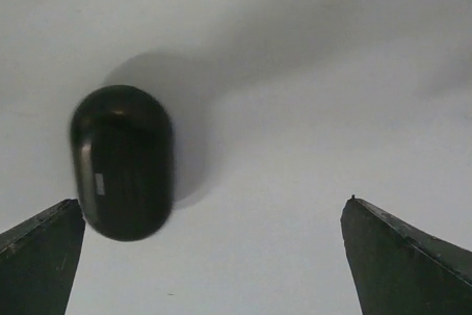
Query: Width across the rounded black charging case, please. (in millimetres) Answer in a sentence.
Result: The width across the rounded black charging case works out to 38 mm.
Query: So how long's the rounded black charging case (millimetres)? Answer in a sentence.
Result: The true length of the rounded black charging case, not its pixel size, is 64 mm.
Query: Need depth of the rounded black charging case from the camera. (in millimetres) Answer in a sentence.
Result: Relative to the camera, the rounded black charging case sits at a depth of 164 mm.
